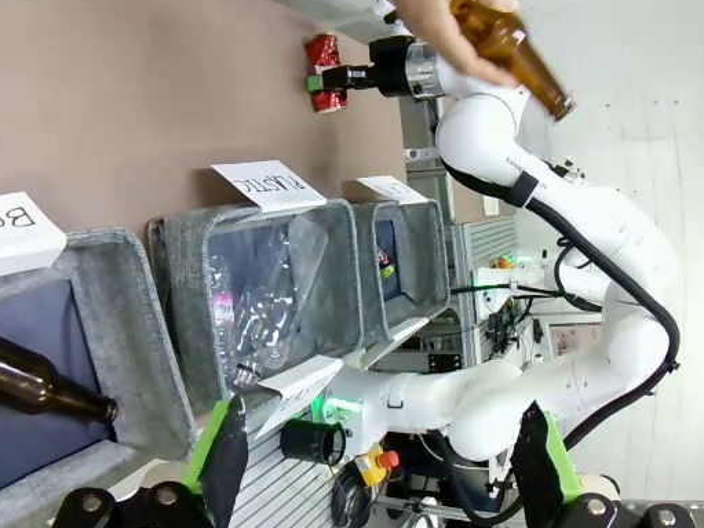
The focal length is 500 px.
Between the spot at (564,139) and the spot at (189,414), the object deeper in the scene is the spot at (564,139).
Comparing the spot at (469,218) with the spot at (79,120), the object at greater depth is the spot at (469,218).
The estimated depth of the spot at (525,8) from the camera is 2.98 m.
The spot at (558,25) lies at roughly 2.91 m from the camera.
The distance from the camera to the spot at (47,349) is 0.40 m.
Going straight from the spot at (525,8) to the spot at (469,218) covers 1.94 m.
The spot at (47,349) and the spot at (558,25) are 3.45 m apart.
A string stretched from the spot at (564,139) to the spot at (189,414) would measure 3.24 m.
